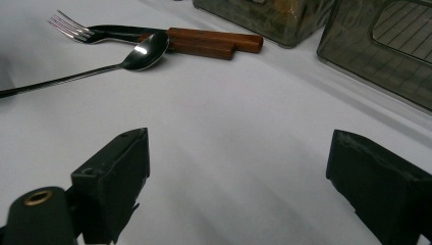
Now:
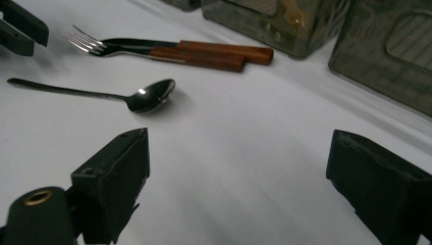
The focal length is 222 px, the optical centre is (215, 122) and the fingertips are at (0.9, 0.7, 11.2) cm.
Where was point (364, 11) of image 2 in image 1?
[351, 0]
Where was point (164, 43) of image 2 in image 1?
[153, 30]
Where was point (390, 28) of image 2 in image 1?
[376, 15]
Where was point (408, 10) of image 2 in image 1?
out of view
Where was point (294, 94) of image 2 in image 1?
[283, 81]
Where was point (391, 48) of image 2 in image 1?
[379, 37]
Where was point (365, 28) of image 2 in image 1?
[352, 15]
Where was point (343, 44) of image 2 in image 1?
[332, 32]
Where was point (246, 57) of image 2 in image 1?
[235, 45]
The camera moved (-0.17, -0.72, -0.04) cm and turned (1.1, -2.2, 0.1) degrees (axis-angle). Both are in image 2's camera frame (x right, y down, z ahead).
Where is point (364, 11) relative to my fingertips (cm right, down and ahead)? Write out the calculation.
Match in image 1: (351, 0)
Lens distortion: small
Corrected for the turn = (351, 0) rotated by (-1.1, 2.2, -0.1) degrees = (361, 2)
Disparity in y = 2 - 11 = -9 px, too small to triangulate
Depth by eye: about 15.0 cm
Right of the camera = (x - centre x) * depth / focal length = (364 - 215) * 15.0 / 222 = 10.1 cm
Down from the camera = (y - centre y) * depth / focal length = (11 - 122) * 15.0 / 222 = -7.5 cm
Offset = (right, down, depth) - fingertips = (10.1, -7.5, 15.0) - (0.9, 0.7, 11.2) = (9.2, -8.2, 3.8) cm
If I closed now, would that point be between the fingertips? no
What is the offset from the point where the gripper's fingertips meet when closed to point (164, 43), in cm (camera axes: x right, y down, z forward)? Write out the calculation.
Match in image 1: (153, 30)
Lens distortion: small
Corrected for the turn = (153, 30) rotated by (-1.1, 2.2, -0.1) degrees = (162, 36)
Disparity in y = 36 - 43 = -7 px, too small to triangulate
Depth by eye: about 23.8 cm
Right of the camera = (x - centre x) * depth / focal length = (164 - 215) * 23.8 / 222 = -5.5 cm
Down from the camera = (y - centre y) * depth / focal length = (43 - 122) * 23.8 / 222 = -8.5 cm
Offset = (right, down, depth) - fingertips = (-5.5, -8.5, 23.8) - (0.9, 0.7, 11.2) = (-6.4, -9.2, 12.6) cm
If I closed now, would that point be between the fingertips? no
